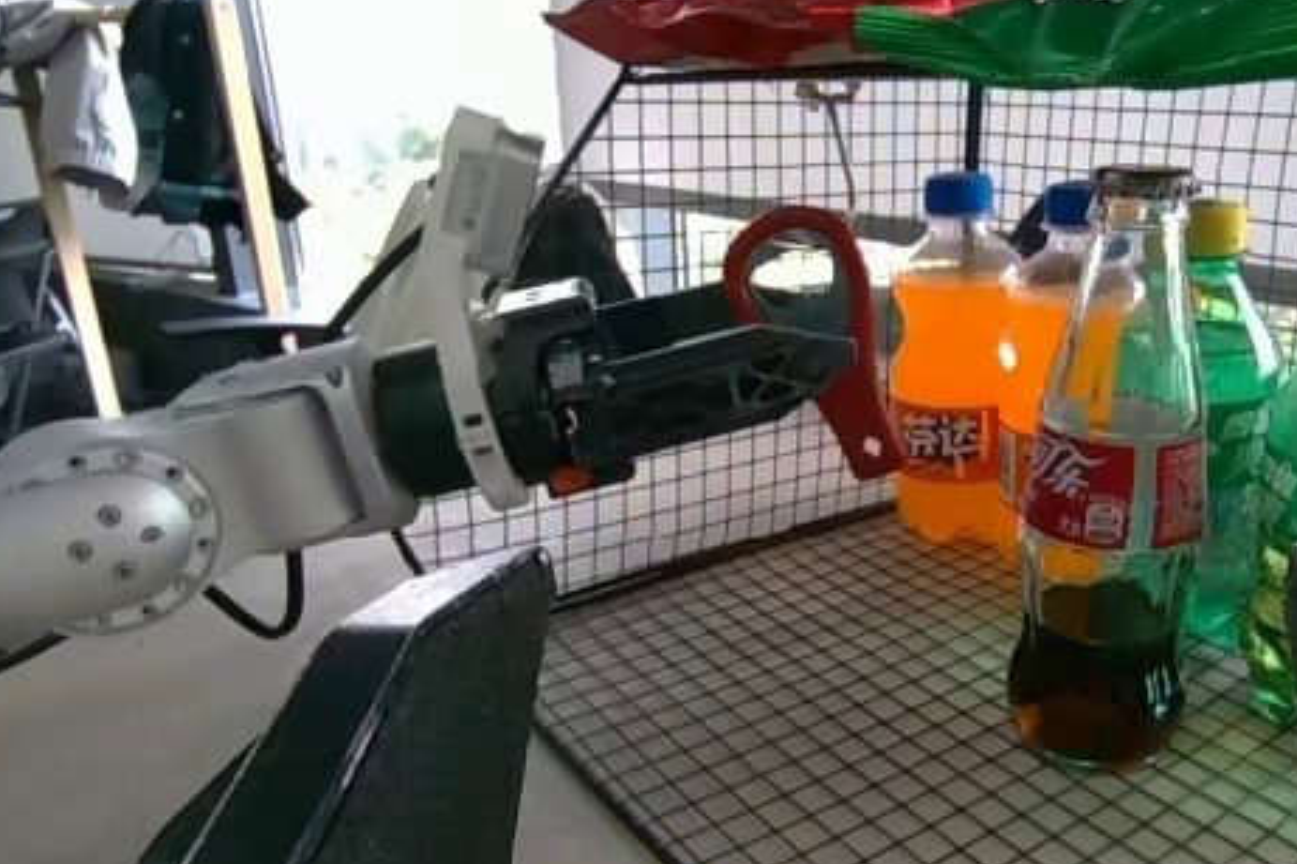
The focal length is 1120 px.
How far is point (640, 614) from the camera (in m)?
0.44
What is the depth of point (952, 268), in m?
0.46
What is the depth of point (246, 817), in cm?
6.2
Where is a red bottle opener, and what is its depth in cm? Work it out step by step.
Pixel: (839, 308)
Edge pixels: (762, 218), (902, 462)
Size in pixels = sqrt((902 - 762)**2 + (462 - 218)**2) = 281 px
Real size ~ 9.4 cm
Distance = focal length * real size / size in pixels = 1120 * 9.4 / 281 = 37.5 cm
